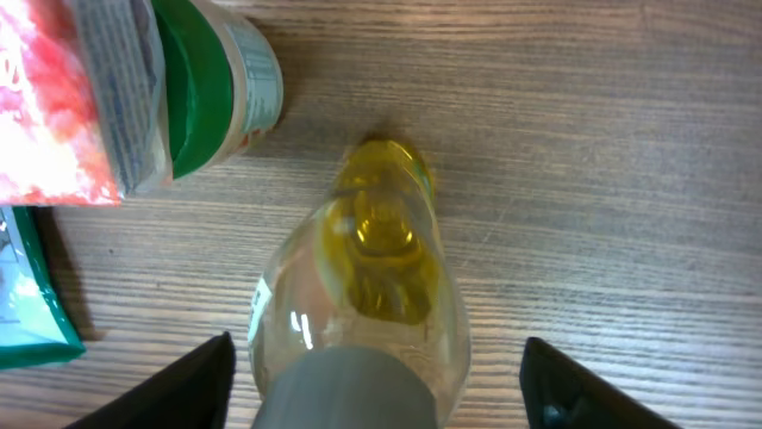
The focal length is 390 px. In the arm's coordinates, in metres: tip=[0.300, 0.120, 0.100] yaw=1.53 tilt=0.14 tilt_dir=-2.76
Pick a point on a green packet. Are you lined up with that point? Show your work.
Green packet: at (38, 335)
Where the gripper would land: (390, 216)
Offset right in the picture ≈ -0.215 m
Offset up in the picture ≈ -0.081 m
Picture right, in the arm's axes = (cos(yaw), sin(yaw)) = (cos(1.53), sin(1.53)) = (0.041, 0.999)
Picture up, in the arm's axes = (-sin(yaw), cos(yaw)) = (-0.999, 0.041)
Move = offset right × picture right + offset up × picture up = -0.215 × (0.041, 0.999) + (-0.081) × (-0.999, 0.041) = (0.072, -0.218) m
New position = tip + move = (0.300, 0.120) + (0.072, -0.218) = (0.372, -0.098) m
Length of the move = √(0.072² + (-0.218)²) = 0.230 m
Lined up (within 0.02 m)? 0.230 ≥ 0.02, so no
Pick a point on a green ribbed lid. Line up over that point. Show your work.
Green ribbed lid: at (199, 79)
Where the gripper would land: (390, 216)
Offset right in the picture ≈ -0.053 m
Offset up in the picture ≈ 0.065 m
Picture right, in the arm's axes = (cos(yaw), sin(yaw)) = (cos(1.53), sin(1.53)) = (0.041, 0.999)
Picture up, in the arm's axes = (-sin(yaw), cos(yaw)) = (-0.999, 0.041)
Move = offset right × picture right + offset up × picture up = -0.053 × (0.041, 0.999) + 0.065 × (-0.999, 0.041) = (-0.067, -0.050) m
New position = tip + move = (0.300, 0.120) + (-0.067, -0.050) = (0.233, 0.070) m
Length of the move = √((-0.067)² + (-0.050)²) = 0.084 m
Already lined up (within 0.02 m)? 0.084 ≥ 0.02, so no
